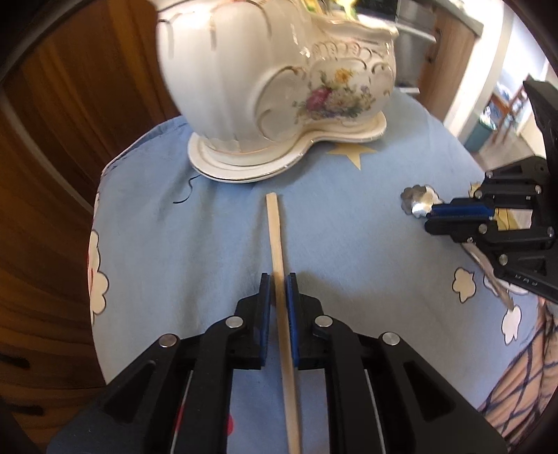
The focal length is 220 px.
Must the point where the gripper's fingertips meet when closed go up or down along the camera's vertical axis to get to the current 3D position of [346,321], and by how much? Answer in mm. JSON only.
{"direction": "down", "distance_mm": 19}

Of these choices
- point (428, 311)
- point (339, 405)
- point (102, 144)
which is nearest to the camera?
point (339, 405)

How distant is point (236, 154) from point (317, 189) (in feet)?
0.210

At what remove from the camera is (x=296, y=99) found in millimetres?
104

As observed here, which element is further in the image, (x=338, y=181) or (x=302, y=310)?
(x=338, y=181)

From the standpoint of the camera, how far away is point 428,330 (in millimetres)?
104

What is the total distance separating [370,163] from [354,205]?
0.167 feet

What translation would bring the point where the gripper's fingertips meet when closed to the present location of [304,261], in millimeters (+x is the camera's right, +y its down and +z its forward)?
(17, -15, 1)

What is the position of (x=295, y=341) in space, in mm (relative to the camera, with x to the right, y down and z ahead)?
(7, 42, 73)

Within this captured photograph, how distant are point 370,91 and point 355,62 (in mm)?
25

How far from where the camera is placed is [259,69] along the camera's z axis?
0.078 meters

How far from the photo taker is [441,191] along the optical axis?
0.510ft

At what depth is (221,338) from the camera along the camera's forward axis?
0.067m

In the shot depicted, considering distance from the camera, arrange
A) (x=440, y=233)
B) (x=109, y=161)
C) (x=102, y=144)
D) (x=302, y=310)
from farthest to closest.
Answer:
(x=109, y=161)
(x=102, y=144)
(x=440, y=233)
(x=302, y=310)

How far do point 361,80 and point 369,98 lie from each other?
0.017m

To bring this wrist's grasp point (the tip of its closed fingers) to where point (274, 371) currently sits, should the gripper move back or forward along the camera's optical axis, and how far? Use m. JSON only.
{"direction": "back", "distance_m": 0.030}

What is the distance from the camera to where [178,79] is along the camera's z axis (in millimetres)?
81

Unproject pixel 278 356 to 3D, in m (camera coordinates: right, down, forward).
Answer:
(0.001, 0.071, 0.105)

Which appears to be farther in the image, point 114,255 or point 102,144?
point 102,144

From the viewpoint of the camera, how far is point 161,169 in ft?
0.539

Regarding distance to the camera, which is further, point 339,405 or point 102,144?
point 102,144

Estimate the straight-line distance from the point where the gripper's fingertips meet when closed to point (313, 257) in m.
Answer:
0.029

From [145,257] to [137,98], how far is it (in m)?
0.329

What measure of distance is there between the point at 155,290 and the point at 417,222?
195 mm

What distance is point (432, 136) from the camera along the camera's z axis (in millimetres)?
193

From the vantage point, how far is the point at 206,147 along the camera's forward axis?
0.148 m

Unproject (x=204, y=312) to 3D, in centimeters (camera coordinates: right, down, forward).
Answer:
(-4.3, 4.9, 11.5)
